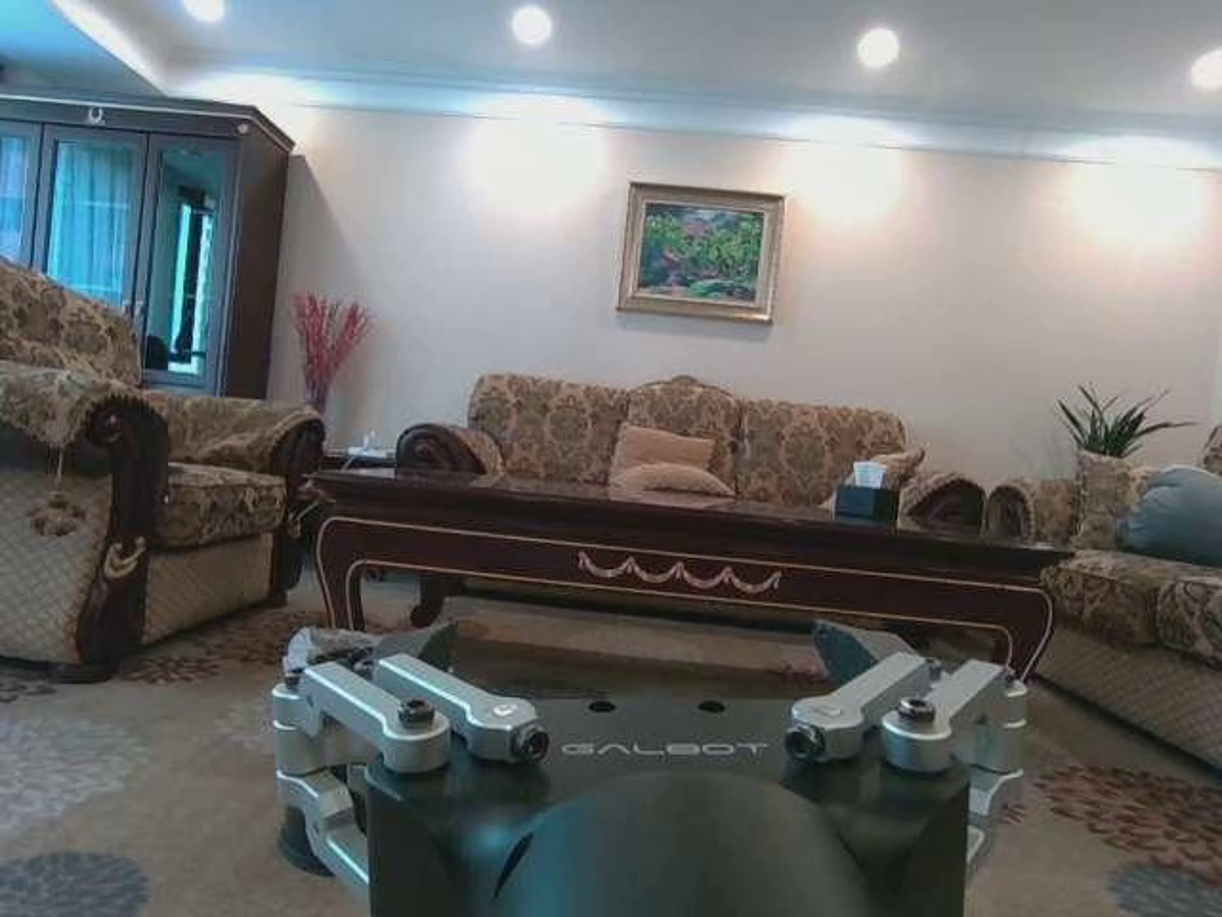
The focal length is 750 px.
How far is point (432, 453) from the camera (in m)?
2.958
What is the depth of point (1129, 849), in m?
1.326
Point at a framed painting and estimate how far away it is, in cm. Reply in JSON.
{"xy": [701, 249], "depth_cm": 381.0}
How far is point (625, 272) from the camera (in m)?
3.835
